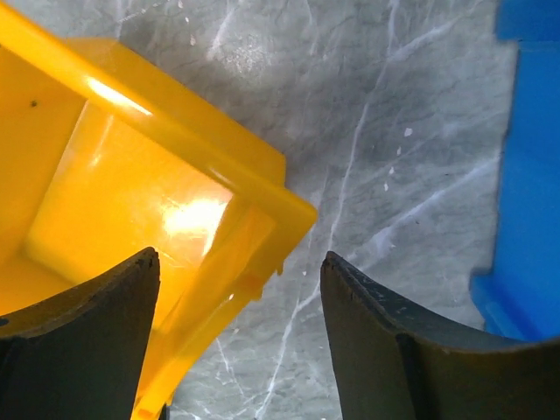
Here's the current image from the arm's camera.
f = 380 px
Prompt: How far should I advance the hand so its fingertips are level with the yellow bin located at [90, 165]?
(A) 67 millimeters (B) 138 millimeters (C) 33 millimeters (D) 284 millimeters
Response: A

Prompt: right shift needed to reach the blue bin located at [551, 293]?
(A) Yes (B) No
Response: A

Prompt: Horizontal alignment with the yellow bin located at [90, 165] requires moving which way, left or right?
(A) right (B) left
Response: B

